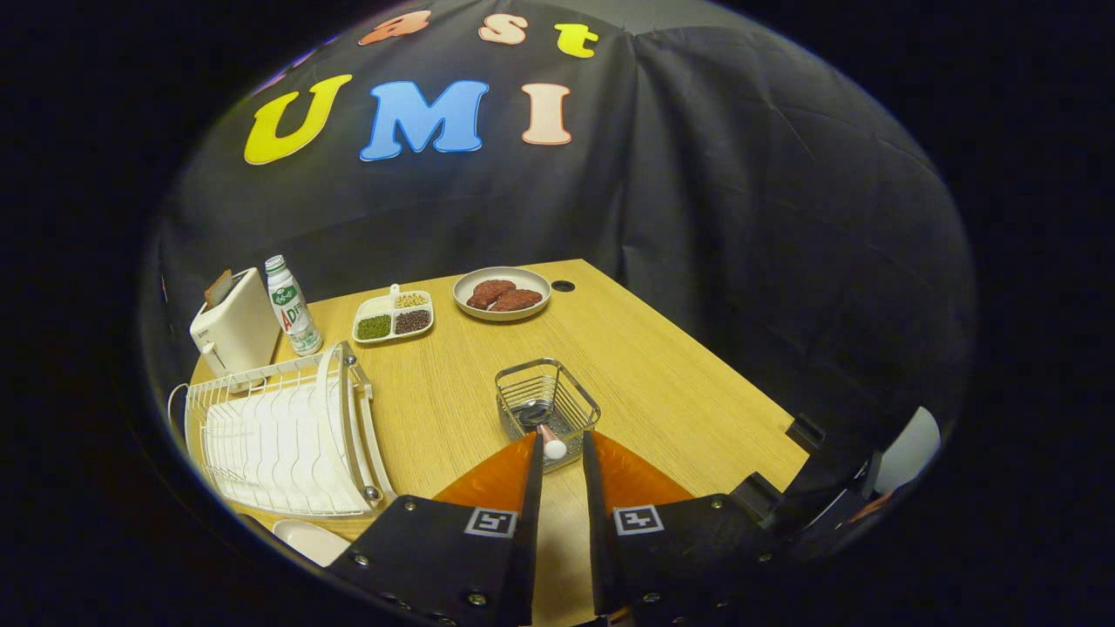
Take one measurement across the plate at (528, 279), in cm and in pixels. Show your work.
True size ≈ 19.4 cm
Opposite edges: (454, 293), (550, 293)
Size in pixels = 550 - 454 = 96 px
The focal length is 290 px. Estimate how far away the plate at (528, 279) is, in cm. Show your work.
Depth = focal length * true size / size in pixels = 290 * 19.4 / 96 = 58.6 cm
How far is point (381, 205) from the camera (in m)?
0.567
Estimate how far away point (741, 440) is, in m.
0.285
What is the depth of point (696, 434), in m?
0.301
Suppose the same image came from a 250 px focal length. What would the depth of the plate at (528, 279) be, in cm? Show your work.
Depth = focal length * true size / size in pixels = 250 * 19.4 / 96 = 50.5 cm
